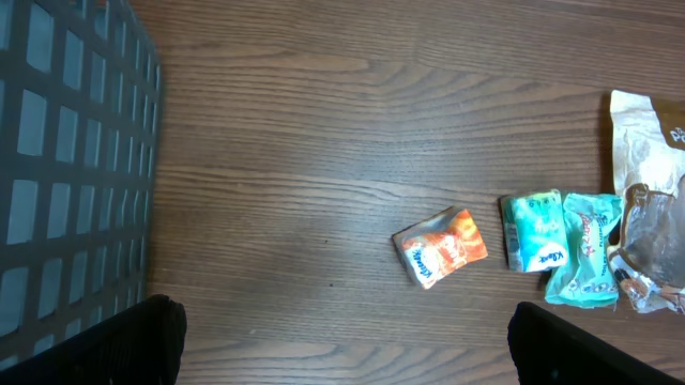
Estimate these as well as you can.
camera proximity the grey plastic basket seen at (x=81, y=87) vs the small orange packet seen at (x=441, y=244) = the grey plastic basket
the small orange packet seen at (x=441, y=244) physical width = 3 in
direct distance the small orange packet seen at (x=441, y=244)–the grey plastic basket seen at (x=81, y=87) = 11 in
